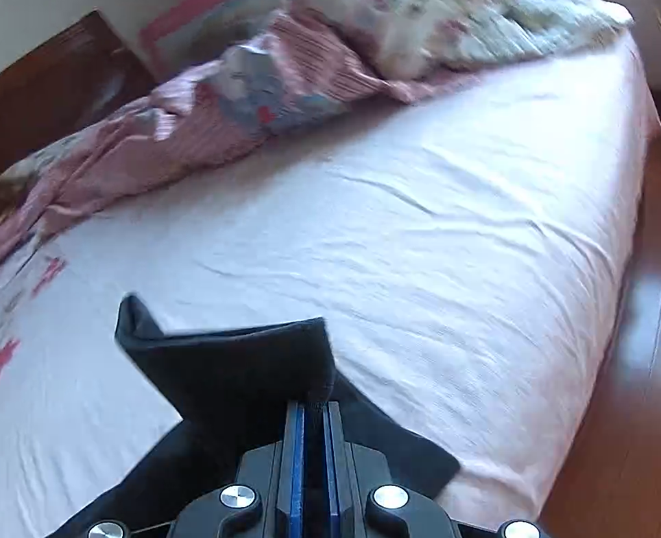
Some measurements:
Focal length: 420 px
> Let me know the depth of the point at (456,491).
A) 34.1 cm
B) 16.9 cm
B
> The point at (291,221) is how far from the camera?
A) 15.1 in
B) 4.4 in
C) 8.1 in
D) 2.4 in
A
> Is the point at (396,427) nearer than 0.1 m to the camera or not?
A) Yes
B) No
B
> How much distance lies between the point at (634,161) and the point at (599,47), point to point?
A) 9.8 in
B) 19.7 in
A
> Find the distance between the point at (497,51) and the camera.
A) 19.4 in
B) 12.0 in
A
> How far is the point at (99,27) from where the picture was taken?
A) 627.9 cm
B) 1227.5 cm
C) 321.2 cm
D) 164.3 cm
D
